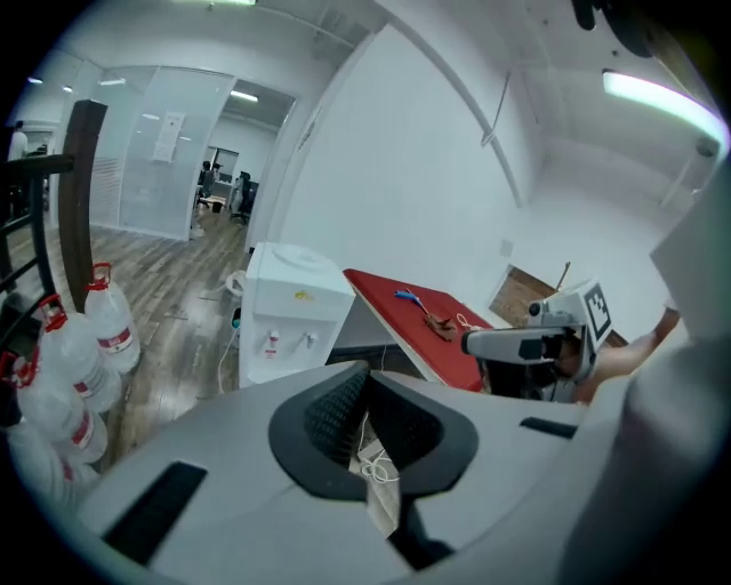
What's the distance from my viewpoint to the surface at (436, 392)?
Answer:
Around 2.8 in
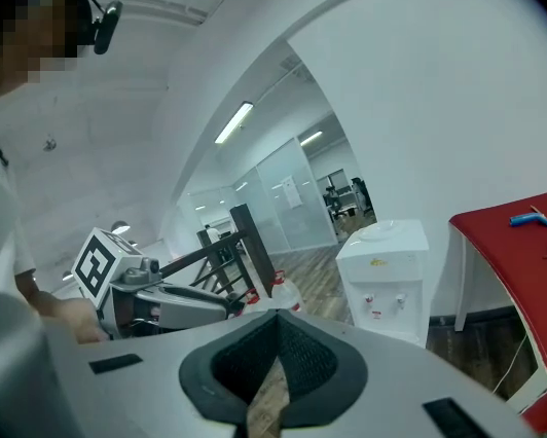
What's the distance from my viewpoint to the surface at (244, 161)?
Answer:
Around 153.7 in
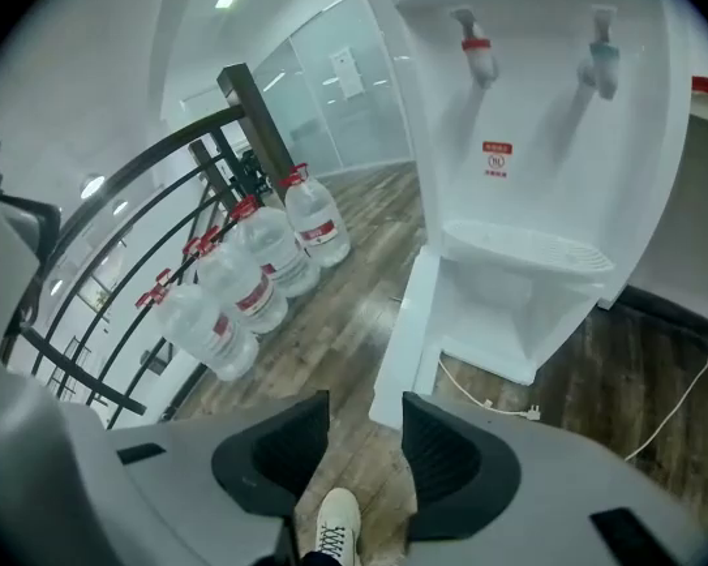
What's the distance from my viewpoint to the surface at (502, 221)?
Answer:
Around 8.9 in
